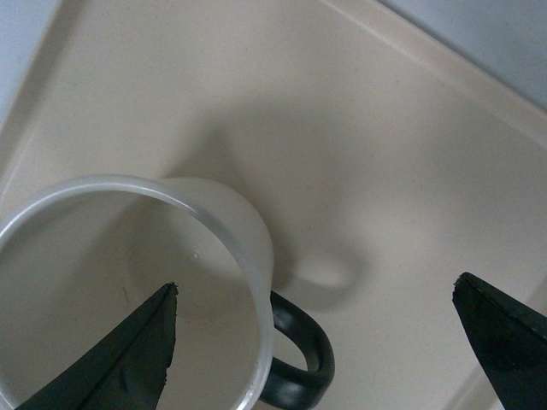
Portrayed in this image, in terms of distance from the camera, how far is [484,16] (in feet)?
0.552

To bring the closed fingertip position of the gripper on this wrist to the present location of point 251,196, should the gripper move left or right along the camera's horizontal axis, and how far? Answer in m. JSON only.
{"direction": "left", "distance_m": 0.020}

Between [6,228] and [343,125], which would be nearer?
[6,228]

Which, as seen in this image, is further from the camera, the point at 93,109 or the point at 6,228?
the point at 93,109

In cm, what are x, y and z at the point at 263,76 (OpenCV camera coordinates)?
(-0.5, -6.8, 17.4)

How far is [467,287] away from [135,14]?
7.58 inches

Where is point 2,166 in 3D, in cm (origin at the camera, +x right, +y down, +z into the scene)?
(-14.6, -2.3, 18.1)

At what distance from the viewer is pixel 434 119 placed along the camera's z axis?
0.174 meters

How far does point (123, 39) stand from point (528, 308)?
203mm

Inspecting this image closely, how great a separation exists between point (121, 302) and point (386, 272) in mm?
141

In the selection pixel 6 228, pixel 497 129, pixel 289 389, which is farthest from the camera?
pixel 497 129

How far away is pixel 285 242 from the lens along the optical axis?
0.606 ft

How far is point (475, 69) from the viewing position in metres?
0.164

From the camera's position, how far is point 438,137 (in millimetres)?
175

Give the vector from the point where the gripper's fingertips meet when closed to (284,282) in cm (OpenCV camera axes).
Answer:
(-0.2, 1.8, 8.7)

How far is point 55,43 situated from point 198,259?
135mm

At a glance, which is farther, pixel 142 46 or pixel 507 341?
pixel 142 46

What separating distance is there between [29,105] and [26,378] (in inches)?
5.43

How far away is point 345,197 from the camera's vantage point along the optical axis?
180mm

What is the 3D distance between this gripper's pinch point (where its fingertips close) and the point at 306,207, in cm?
8.5

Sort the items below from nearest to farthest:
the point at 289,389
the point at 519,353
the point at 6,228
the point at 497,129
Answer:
the point at 519,353 → the point at 6,228 → the point at 289,389 → the point at 497,129

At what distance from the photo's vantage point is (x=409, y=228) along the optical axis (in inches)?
7.14

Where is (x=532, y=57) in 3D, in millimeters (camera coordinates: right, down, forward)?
(130, -76, 170)

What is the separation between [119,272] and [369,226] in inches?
5.33

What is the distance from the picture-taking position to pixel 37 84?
0.583ft

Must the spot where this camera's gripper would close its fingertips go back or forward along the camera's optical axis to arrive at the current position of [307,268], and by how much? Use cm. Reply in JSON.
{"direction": "forward", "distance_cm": 8.6}

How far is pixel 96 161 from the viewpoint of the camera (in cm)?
18.5
